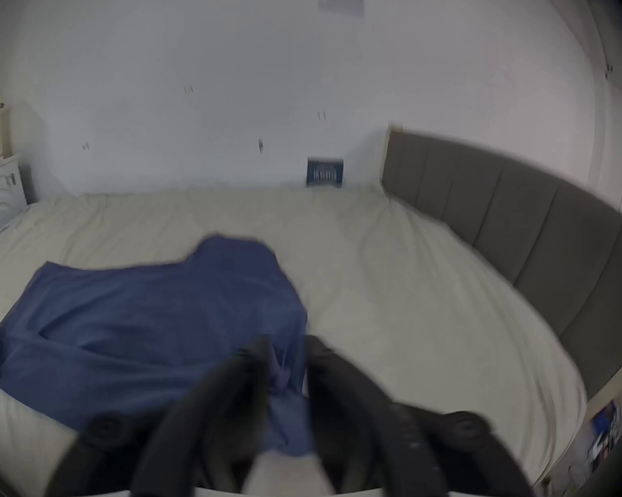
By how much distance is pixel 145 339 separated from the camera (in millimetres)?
262

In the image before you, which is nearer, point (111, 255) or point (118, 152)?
point (111, 255)

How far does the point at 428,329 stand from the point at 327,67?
105.3cm

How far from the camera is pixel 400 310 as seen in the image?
1.215ft

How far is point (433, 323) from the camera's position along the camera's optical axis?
0.344 meters

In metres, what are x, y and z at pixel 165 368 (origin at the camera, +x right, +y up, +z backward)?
(-0.190, -0.164, -0.237)

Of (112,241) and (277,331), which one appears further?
(112,241)

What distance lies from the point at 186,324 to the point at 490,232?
25.73 inches

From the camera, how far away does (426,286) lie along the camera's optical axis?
1.377 ft

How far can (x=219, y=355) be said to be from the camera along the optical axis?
273 millimetres

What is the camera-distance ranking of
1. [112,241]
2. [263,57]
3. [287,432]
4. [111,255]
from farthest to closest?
[263,57] → [112,241] → [111,255] → [287,432]

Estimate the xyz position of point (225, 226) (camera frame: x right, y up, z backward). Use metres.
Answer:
(-0.227, 0.058, -0.579)

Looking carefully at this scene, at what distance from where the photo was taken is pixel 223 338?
11.64 inches

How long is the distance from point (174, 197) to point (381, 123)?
997mm

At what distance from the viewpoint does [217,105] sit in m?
0.808

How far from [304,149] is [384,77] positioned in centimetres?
54.4

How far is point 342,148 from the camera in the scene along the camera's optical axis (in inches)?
40.08

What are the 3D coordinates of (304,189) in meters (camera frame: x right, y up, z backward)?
(-0.027, 0.246, -0.938)

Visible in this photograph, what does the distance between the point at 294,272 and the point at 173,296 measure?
0.231 metres

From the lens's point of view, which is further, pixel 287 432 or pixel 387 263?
pixel 387 263

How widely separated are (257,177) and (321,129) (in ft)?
1.231

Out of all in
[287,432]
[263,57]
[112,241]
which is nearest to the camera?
[287,432]

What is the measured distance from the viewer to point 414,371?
27.3cm
